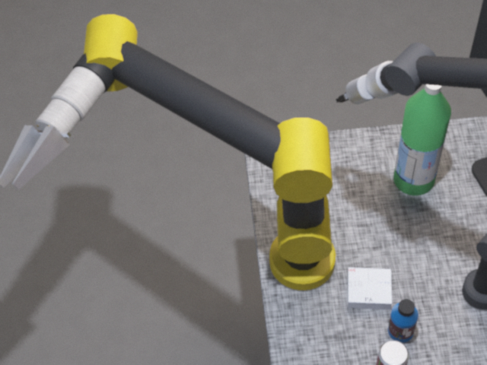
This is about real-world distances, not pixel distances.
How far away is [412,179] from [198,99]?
522 millimetres

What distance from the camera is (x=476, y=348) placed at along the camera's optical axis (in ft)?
6.07

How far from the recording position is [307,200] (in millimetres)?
1682

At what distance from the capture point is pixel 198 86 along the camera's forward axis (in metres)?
1.75

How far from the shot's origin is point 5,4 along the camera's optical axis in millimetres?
3375

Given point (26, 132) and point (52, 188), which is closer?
point (26, 132)

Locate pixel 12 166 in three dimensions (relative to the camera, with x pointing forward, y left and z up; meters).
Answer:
(1.759, 0.415, 0.029)

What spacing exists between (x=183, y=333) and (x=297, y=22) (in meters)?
1.19

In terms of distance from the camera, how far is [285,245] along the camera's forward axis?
1.81 metres

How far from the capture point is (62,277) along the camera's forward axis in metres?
2.76

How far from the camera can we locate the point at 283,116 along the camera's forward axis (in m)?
3.06

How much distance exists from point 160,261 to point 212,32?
0.89 meters

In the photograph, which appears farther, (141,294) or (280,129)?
(141,294)

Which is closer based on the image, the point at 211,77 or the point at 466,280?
the point at 466,280

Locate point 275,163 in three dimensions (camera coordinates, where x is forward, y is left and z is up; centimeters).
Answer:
(164.7, -5.4, 3.1)

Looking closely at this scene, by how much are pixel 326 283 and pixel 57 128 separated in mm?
608

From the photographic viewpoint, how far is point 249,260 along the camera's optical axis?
2.77 metres

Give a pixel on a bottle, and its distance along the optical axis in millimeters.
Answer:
(421,141), 1895 millimeters
